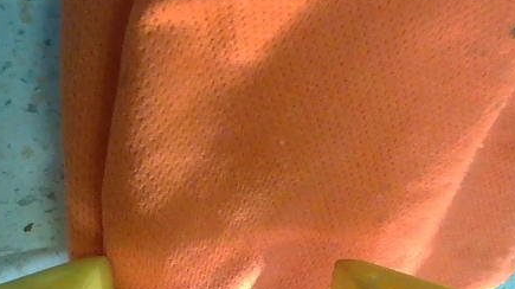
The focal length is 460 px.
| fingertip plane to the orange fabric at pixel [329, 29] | 1 cm |
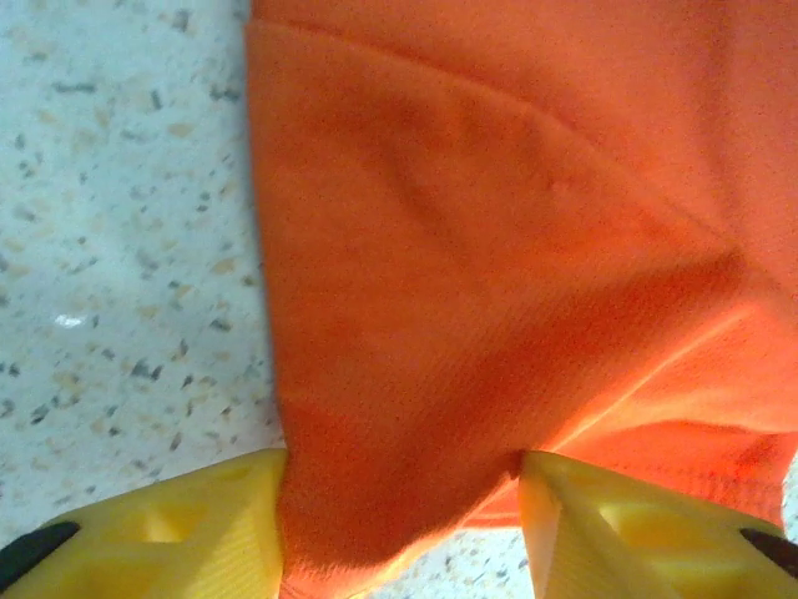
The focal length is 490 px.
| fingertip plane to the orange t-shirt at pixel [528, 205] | 3 cm |
